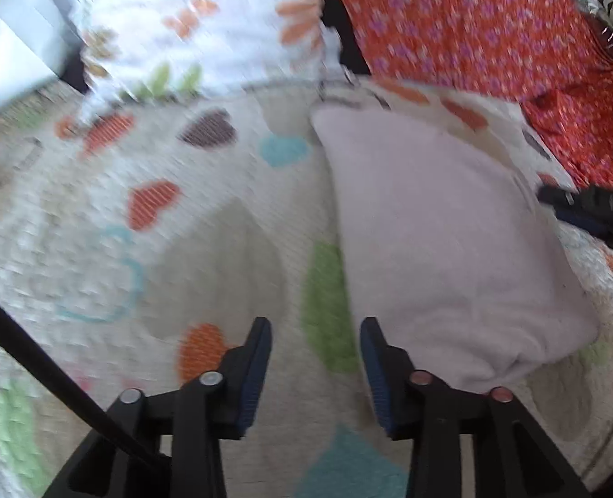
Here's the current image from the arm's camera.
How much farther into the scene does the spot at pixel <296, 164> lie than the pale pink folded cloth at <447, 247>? Approximately 10.8 cm
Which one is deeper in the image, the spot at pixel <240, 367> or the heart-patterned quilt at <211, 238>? The heart-patterned quilt at <211, 238>
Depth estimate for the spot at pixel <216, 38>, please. Approximately 28.4 cm
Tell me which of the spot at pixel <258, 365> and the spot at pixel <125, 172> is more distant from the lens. The spot at pixel <125, 172>
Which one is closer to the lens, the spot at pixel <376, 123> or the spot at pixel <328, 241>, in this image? The spot at pixel <328, 241>
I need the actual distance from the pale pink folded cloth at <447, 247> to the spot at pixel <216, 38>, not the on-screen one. Approximately 37.6 cm
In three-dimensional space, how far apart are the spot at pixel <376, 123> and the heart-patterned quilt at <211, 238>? Approximately 20.7 cm
